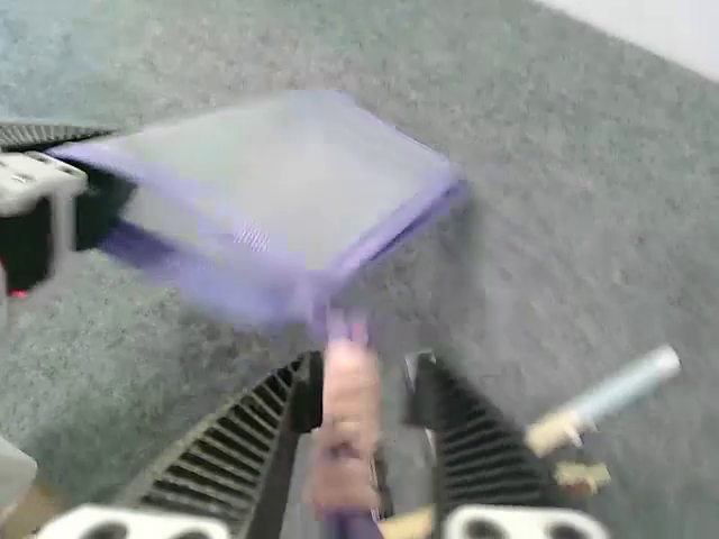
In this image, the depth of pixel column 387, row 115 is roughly 38 cm.
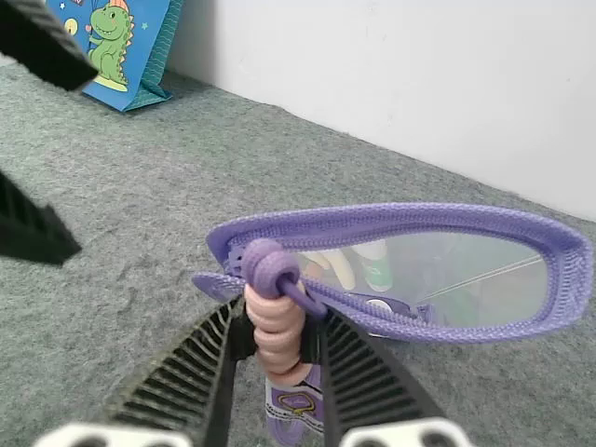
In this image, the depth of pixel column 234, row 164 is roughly 48 cm.
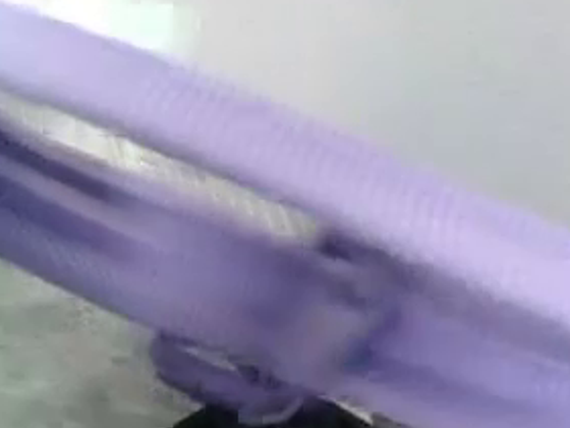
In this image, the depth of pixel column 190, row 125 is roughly 9 cm.
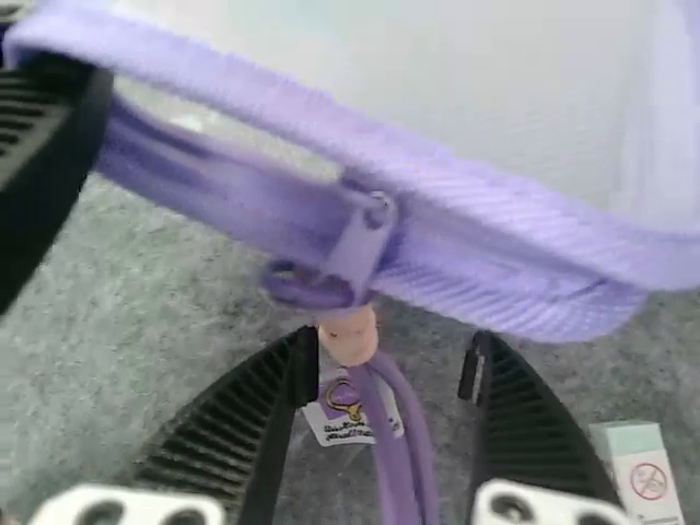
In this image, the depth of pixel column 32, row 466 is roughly 17 cm.
